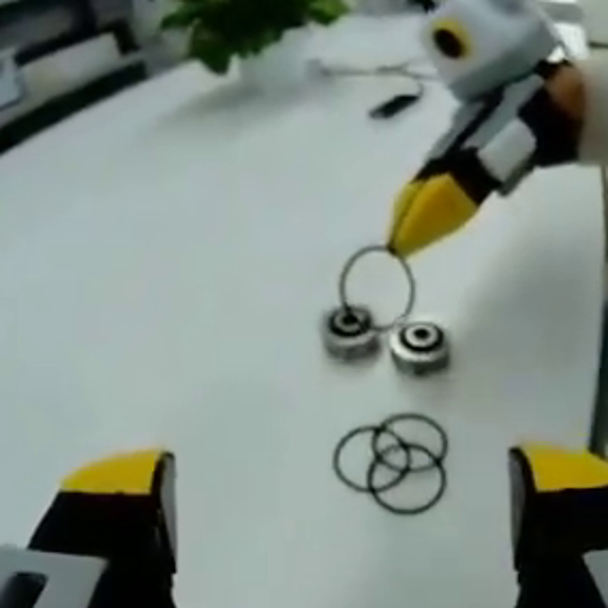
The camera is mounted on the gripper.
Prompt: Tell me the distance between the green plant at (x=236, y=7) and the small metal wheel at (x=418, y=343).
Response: 27.4 inches

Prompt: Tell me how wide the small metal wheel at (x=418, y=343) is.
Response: 1.5 inches

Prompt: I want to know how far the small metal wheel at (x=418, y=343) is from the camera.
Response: 11.2 inches

